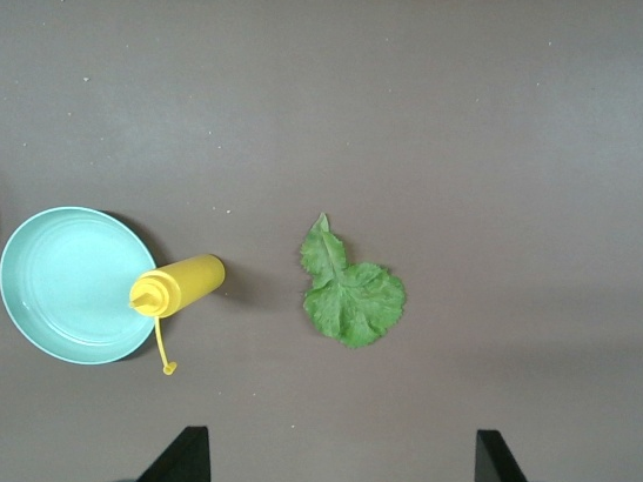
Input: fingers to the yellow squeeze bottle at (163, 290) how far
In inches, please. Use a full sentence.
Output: The gap from the gripper tips to the yellow squeeze bottle at (163, 290) is around 12.8 in.
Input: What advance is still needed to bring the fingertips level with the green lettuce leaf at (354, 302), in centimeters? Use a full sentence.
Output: The axial distance from the jaws to the green lettuce leaf at (354, 302) is 40.6 cm.
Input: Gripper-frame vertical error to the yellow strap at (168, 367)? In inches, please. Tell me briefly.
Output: It's 2.8 in down.
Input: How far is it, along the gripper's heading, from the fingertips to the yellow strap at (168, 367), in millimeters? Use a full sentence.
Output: In the gripper's forward direction, the gap from the tips to the yellow strap at (168, 367) measures 302 mm.
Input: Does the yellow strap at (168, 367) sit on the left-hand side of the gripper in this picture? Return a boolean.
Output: true
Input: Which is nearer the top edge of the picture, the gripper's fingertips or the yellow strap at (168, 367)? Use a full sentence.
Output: The yellow strap at (168, 367) is nearer the top of the picture than the gripper's fingertips.
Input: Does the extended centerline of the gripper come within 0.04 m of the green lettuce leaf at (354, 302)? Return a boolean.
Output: true
